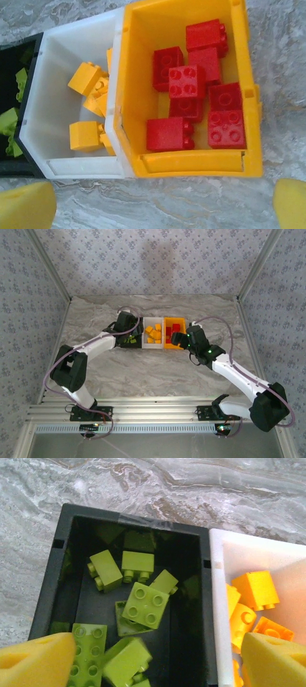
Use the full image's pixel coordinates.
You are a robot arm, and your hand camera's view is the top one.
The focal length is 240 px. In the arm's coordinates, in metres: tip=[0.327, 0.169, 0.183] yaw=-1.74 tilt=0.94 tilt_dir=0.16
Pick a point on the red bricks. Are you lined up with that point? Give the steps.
Red bricks: pixel (187, 82)
Where the gripper would land if lowered straight down: (235, 202)
Error right in the image ≈ -0.021 m
Error up in the image ≈ 0.108 m
Image right, in the arm's axes = (cos(yaw), sin(yaw)) = (cos(-1.74), sin(-1.74)) = (-0.168, -0.986)
Image up, in the arm's axes = (-sin(yaw), cos(yaw)) = (0.986, -0.168)
Move = error right · image right + error up · image up = -0.021 · (-0.168, -0.986) + 0.108 · (0.986, -0.168) = (0.110, 0.003) m
Goal = tip + move = (0.327, 0.169) + (0.110, 0.003) = (0.437, 0.172) m
Distance to move = √(0.110² + 0.003²) = 0.110 m
Lined up (within 0.02 m)? 0.110 ≥ 0.02, so no
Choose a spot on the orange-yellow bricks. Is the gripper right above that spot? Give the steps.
Orange-yellow bricks: pixel (87, 78)
Where the gripper would land if lowered straight down: (235, 202)
Error right in the image ≈ -0.158 m
Error up in the image ≈ 0.152 m
Image right, in the arm's axes = (cos(yaw), sin(yaw)) = (cos(-1.74), sin(-1.74)) = (-0.168, -0.986)
Image up, in the arm's axes = (-sin(yaw), cos(yaw)) = (0.986, -0.168)
Move = error right · image right + error up · image up = -0.158 · (-0.168, -0.986) + 0.152 · (0.986, -0.168) = (0.176, 0.130) m
Goal = tip + move = (0.327, 0.169) + (0.176, 0.130) = (0.503, 0.299) m
Distance to move = √(0.176² + 0.130²) = 0.219 m
Lined up (within 0.02 m)? 0.219 ≥ 0.02, so no
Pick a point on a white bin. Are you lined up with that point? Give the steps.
White bin: pixel (61, 63)
Where the gripper would land if lowered straight down: (235, 202)
Error right in the image ≈ -0.189 m
Error up in the image ≈ 0.173 m
Image right, in the arm's axes = (cos(yaw), sin(yaw)) = (cos(-1.74), sin(-1.74)) = (-0.168, -0.986)
Image up, in the arm's axes = (-sin(yaw), cos(yaw)) = (0.986, -0.168)
Move = error right · image right + error up · image up = -0.189 · (-0.168, -0.986) + 0.173 · (0.986, -0.168) = (0.202, 0.157) m
Goal = tip + move = (0.327, 0.169) + (0.202, 0.157) = (0.529, 0.326) m
Distance to move = √(0.202² + 0.157²) = 0.256 m
Lined up (within 0.02 m)? 0.256 ≥ 0.02, so no
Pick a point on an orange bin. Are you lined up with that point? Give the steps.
Orange bin: pixel (173, 7)
Where the gripper would land if lowered straight down: (235, 202)
Error right in the image ≈ -0.025 m
Error up in the image ≈ 0.189 m
Image right, in the arm's axes = (cos(yaw), sin(yaw)) = (cos(-1.74), sin(-1.74)) = (-0.168, -0.986)
Image up, in the arm's axes = (-sin(yaw), cos(yaw)) = (0.986, -0.168)
Move = error right · image right + error up · image up = -0.025 · (-0.168, -0.986) + 0.189 · (0.986, -0.168) = (0.191, -0.007) m
Goal = tip + move = (0.327, 0.169) + (0.191, -0.007) = (0.518, 0.162) m
Distance to move = √(0.191² + (-0.007)²) = 0.191 m
Lined up (within 0.02 m)? 0.191 ≥ 0.02, so no
